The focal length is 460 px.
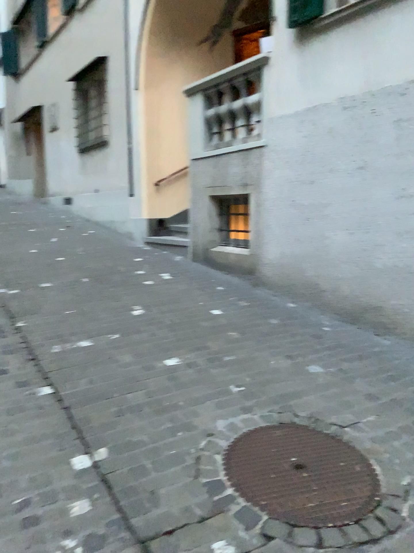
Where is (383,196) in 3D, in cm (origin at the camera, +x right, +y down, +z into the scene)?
(147, -61, 379)

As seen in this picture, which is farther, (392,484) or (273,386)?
(273,386)

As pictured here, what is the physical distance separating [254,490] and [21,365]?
1873 mm

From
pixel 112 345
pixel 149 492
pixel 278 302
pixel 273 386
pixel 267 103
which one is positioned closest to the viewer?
pixel 149 492

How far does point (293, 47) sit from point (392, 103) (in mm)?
1393

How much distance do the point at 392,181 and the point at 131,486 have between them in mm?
3012

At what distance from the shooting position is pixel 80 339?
3.58 meters

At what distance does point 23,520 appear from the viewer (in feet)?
5.78

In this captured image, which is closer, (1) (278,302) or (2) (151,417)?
(2) (151,417)

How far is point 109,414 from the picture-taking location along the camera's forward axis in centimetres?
256

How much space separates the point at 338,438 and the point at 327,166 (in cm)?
267

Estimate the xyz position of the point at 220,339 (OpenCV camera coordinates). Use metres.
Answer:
(0.11, 0.55, 3.67)

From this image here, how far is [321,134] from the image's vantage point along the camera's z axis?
4320 millimetres

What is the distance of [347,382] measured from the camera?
9.90 ft

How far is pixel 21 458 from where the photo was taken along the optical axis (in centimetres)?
213

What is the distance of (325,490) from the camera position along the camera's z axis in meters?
2.01

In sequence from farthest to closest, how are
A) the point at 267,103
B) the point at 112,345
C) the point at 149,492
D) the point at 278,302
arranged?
the point at 267,103 → the point at 278,302 → the point at 112,345 → the point at 149,492

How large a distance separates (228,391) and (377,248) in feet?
6.22

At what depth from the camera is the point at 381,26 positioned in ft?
12.2

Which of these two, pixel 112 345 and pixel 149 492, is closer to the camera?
pixel 149 492

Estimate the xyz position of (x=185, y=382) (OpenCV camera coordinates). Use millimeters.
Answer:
(-134, 721, 2955)

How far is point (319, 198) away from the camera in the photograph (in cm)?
440

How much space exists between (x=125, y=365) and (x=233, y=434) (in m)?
1.06
